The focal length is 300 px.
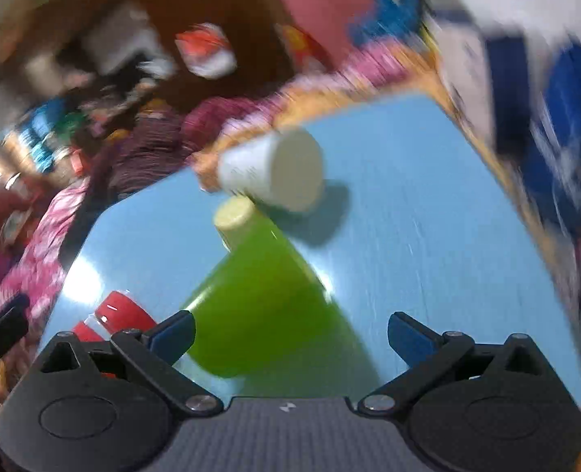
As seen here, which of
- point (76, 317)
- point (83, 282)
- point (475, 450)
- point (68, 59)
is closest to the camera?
point (475, 450)

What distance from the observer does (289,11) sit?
2.059 meters

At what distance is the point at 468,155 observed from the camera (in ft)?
0.728

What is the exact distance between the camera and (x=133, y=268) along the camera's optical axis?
31.9 centimetres

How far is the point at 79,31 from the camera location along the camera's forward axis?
1890 millimetres

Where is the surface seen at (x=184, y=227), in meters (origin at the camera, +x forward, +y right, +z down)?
(0.325, -0.119, -0.010)

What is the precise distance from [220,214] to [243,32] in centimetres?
227.4

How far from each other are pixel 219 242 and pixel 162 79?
268.3 cm

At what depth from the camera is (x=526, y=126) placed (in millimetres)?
514

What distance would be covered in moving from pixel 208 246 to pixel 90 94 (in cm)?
333.6

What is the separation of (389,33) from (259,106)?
26.43 inches

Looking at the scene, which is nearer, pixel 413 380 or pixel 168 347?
pixel 413 380

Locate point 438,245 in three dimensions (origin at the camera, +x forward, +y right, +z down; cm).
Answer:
(18.3, 9.7, 0.6)

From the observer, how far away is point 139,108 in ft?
8.108

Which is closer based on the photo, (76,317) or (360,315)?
(360,315)

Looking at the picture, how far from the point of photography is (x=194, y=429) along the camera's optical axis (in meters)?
0.048

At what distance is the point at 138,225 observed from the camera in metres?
0.383

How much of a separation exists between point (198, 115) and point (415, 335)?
48.78 inches

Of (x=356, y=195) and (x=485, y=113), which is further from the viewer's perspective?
(x=485, y=113)

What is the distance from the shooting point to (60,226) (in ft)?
4.792

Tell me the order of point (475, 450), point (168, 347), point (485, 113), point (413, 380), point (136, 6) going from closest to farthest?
point (475, 450) < point (413, 380) < point (168, 347) < point (485, 113) < point (136, 6)

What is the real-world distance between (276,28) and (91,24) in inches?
74.87

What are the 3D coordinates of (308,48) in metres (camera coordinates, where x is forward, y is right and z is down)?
(2.109, 0.146, -1.514)
